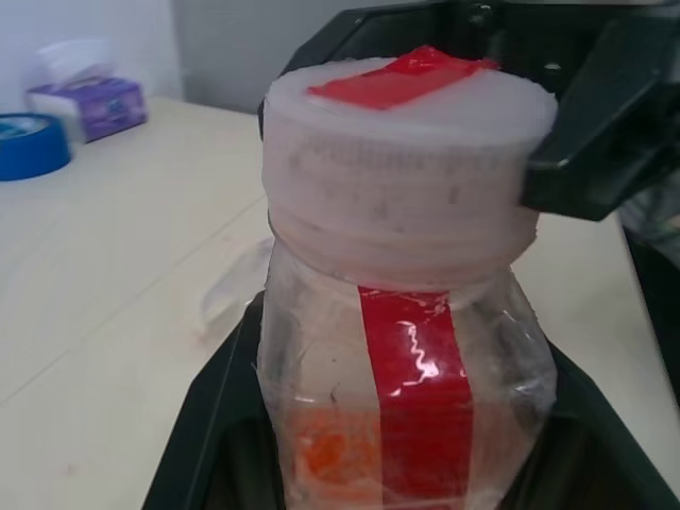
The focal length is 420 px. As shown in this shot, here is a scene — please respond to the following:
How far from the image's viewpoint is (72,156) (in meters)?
0.55

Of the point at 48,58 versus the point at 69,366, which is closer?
the point at 69,366

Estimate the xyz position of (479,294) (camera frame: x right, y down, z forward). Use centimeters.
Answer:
(2.0, 0.6, 6.1)

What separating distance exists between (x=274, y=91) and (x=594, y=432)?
6.8 cm

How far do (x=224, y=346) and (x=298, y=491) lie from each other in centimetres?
2.5

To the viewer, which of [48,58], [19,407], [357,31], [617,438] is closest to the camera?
[617,438]

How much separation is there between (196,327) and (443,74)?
0.903 ft

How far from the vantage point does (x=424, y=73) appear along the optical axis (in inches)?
2.64

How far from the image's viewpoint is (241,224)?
421mm

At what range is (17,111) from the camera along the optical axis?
57.5cm

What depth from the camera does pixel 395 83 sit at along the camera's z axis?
6.4 cm

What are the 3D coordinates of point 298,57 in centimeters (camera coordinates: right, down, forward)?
(-0.9, -4.1, 8.7)

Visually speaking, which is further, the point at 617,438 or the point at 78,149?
the point at 78,149

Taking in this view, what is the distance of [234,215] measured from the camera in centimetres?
43.7

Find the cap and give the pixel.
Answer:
(410, 159)

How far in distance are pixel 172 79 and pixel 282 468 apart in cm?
91.2

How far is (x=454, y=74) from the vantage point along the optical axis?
0.223 feet

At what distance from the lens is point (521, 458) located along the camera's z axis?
61 millimetres
